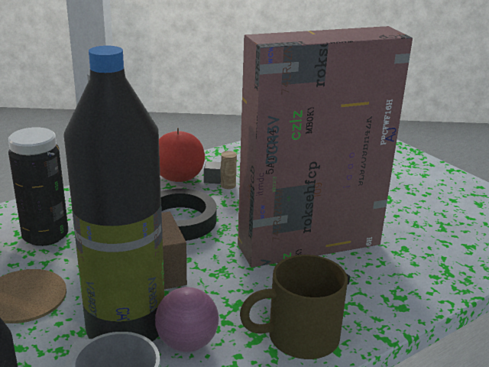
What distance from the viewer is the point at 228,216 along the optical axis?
918 millimetres

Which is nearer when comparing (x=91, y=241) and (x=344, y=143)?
(x=91, y=241)

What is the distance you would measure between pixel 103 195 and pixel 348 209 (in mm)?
354

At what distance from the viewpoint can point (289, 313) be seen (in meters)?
0.65

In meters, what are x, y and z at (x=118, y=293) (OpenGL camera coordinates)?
(-0.126, -0.111, -0.634)

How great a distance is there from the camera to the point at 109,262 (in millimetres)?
616

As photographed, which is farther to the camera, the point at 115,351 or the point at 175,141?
the point at 175,141

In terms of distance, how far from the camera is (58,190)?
813mm

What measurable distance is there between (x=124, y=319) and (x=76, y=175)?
165mm

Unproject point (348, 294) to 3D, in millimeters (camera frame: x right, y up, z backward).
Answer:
(126, -135, -765)

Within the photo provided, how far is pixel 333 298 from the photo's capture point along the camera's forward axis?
0.64m

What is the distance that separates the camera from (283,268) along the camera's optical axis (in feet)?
2.26

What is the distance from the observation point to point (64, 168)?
310.6 cm

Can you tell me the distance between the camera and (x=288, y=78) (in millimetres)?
701

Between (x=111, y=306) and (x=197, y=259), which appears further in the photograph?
(x=197, y=259)

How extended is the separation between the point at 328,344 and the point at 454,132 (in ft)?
10.61

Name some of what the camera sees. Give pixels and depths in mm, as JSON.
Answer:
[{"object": "cube", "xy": [212, 172], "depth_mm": 996}, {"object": "mug", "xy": [301, 315], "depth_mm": 640}]

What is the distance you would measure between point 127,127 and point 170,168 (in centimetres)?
40.1
